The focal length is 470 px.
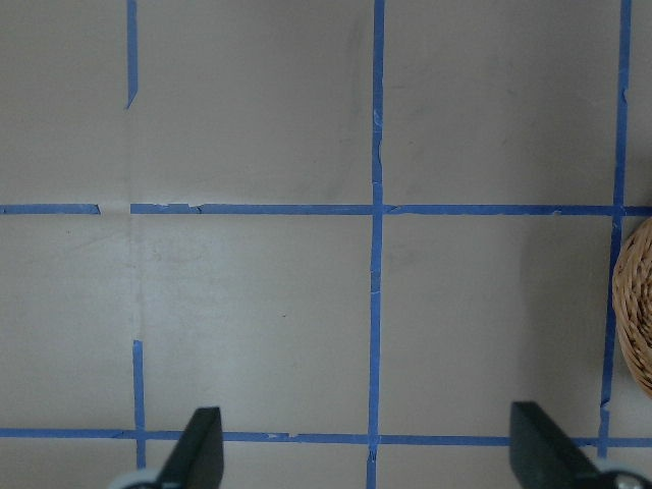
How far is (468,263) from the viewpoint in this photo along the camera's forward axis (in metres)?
0.477

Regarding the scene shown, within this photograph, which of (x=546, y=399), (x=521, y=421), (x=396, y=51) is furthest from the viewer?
(x=546, y=399)

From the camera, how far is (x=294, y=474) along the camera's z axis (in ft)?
1.650

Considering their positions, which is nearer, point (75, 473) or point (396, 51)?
point (396, 51)

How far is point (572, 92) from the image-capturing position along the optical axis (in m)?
0.457

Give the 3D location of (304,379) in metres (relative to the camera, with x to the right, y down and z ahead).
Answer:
(-0.024, 0.139, 0.493)

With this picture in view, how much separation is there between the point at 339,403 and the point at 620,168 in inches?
14.48

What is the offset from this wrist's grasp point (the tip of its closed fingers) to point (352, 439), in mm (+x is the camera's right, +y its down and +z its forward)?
(15, 146, 338)

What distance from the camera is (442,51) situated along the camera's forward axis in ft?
1.497

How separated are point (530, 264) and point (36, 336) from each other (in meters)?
0.516

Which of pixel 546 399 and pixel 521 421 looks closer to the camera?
pixel 521 421

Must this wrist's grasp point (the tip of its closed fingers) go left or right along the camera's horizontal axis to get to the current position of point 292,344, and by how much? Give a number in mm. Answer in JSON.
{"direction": "left", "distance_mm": 48}

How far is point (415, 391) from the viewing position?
492 mm

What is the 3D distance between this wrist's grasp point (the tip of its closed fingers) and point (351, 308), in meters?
0.324

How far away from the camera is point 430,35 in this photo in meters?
0.455

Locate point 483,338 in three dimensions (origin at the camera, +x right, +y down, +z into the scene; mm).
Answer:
(160, 95, 484)

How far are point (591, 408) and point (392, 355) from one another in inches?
8.42

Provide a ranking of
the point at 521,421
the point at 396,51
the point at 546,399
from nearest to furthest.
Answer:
1. the point at 521,421
2. the point at 396,51
3. the point at 546,399

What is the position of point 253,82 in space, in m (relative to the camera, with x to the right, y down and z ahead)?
(-0.073, -0.161, 0.464)

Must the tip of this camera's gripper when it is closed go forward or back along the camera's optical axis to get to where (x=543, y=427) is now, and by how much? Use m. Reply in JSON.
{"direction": "back", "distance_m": 0.034}

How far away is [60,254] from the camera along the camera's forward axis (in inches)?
19.15

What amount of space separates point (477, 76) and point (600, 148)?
14.0 centimetres

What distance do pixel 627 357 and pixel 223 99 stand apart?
0.443 meters

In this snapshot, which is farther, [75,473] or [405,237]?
[75,473]

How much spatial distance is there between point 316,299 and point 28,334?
306 millimetres

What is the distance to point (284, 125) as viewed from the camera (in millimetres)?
467

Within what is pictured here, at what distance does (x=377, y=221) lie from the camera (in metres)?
0.475
